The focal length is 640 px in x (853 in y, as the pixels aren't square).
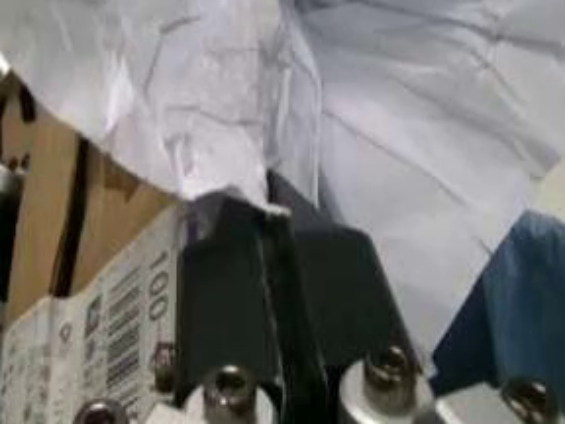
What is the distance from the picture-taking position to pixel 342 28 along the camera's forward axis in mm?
138

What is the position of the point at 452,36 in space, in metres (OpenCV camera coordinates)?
(0.034, -0.027, 0.137)

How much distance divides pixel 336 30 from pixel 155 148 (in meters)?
0.048

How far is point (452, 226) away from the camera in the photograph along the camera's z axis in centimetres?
14.3

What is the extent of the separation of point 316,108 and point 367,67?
1.3 cm

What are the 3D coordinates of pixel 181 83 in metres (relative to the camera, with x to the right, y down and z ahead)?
(-0.019, -0.018, 0.115)

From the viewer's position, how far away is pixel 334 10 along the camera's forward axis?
13.8 cm

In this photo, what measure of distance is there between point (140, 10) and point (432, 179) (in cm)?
6.8

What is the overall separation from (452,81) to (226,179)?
54 mm

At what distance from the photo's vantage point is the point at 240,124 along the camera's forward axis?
11.8 cm

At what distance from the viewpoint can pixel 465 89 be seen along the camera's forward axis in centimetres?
14.0

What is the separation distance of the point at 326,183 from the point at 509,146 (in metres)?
0.039

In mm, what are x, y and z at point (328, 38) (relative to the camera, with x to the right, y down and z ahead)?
(9, -28, 139)

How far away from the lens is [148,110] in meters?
0.111

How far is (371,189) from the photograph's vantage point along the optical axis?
141 mm

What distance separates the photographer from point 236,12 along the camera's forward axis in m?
0.122

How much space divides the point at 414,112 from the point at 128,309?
0.068 meters

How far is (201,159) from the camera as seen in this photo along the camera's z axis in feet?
0.370
